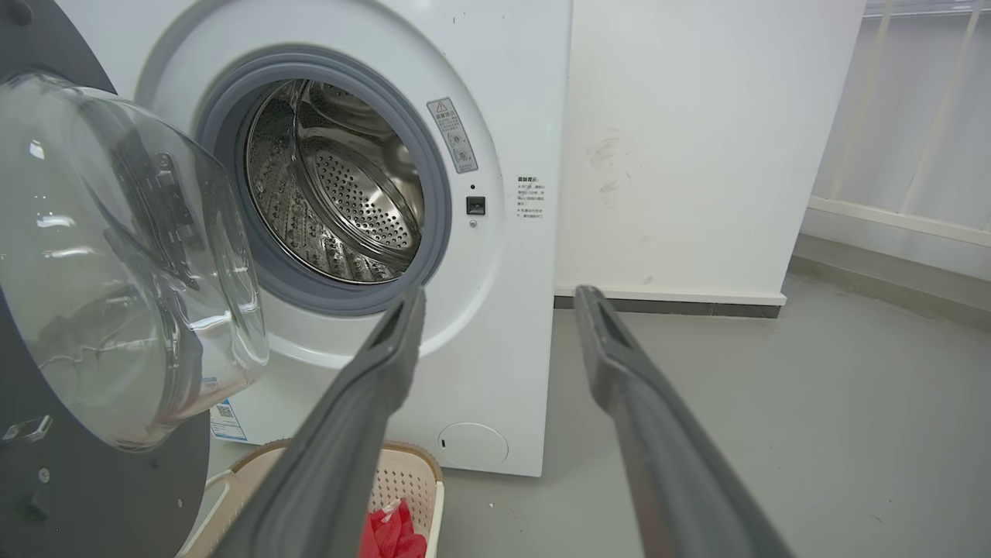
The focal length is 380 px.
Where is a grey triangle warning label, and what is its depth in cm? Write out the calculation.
Pixel: (442, 107)
Endpoints: (438, 100), (469, 171)
Size in the image = sqrt((469 - 438)**2 + (171 - 100)**2) = 77 px
True size ~ 8.1 cm
Depth = focal length * true size / size in the image = 380 * 8.1 / 77 = 40.0 cm
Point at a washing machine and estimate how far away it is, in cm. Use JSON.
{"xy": [369, 80], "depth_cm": 40.7}
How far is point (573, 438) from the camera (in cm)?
74.3
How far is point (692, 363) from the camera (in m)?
0.927
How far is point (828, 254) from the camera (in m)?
1.322
